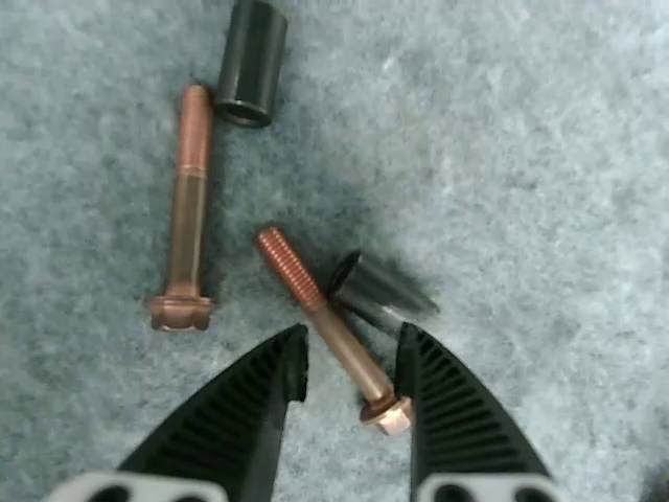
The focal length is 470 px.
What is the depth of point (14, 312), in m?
0.127
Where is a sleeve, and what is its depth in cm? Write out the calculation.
Position in the image: (252, 64)
Edges: (222, 57), (279, 68)
Apparent span = sqrt((279 - 222)**2 + (68 - 57)**2) = 58 px
Real span ~ 1.7 cm
Depth = focal length * real span / apparent span = 470 * 1.7 / 58 = 13.8 cm
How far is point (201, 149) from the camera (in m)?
0.138
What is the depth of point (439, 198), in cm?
16.4
